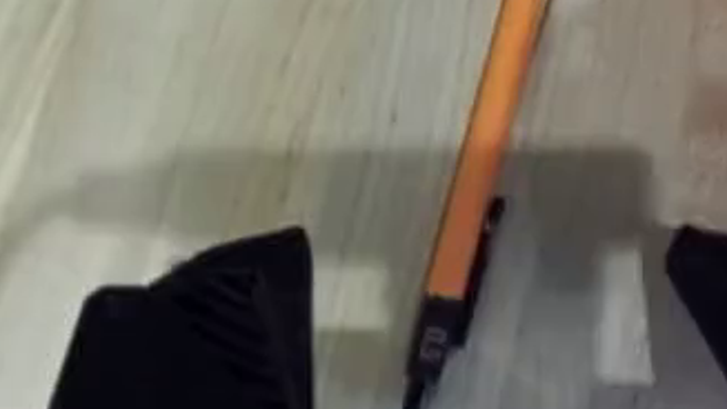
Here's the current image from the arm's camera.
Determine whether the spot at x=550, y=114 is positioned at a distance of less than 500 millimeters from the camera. Yes
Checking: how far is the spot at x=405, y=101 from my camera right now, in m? 0.237
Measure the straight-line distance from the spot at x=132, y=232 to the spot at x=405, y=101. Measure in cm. 8.9
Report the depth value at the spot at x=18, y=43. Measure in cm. 24.2
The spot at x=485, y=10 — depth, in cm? 24.0
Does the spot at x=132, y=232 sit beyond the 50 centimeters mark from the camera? No
